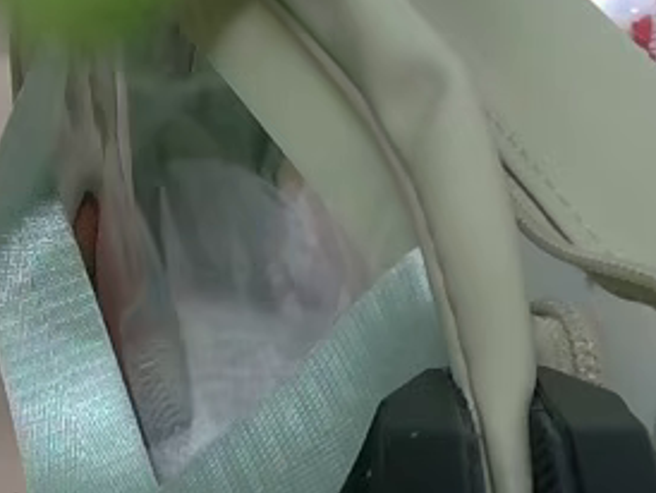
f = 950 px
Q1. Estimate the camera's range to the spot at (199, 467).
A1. 11.3 cm

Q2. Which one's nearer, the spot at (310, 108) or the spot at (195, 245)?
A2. the spot at (310, 108)

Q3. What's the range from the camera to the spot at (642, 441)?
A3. 7.5 cm

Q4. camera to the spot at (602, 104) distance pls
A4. 14.0 cm

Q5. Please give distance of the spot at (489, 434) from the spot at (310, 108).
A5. 5.6 cm

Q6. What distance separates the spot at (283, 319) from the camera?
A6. 16.2 cm

